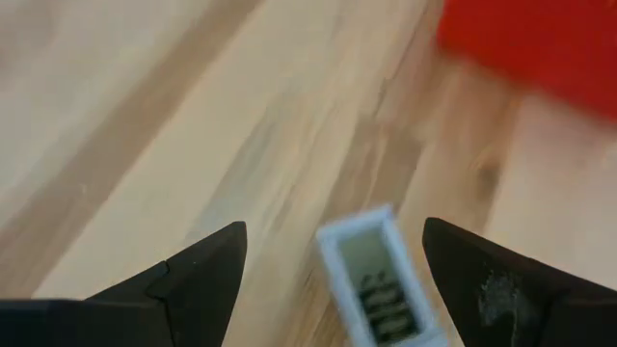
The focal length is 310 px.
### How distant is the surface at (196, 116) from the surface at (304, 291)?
Roughly 11.1 centimetres.

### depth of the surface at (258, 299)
Roughly 14.3 centimetres.

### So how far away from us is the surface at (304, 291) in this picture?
Roughly 14.6 centimetres.

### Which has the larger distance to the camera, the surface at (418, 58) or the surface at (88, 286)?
The surface at (418, 58).

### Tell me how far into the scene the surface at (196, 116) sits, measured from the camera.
Roughly 17.5 centimetres.

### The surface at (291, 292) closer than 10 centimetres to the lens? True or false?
False.

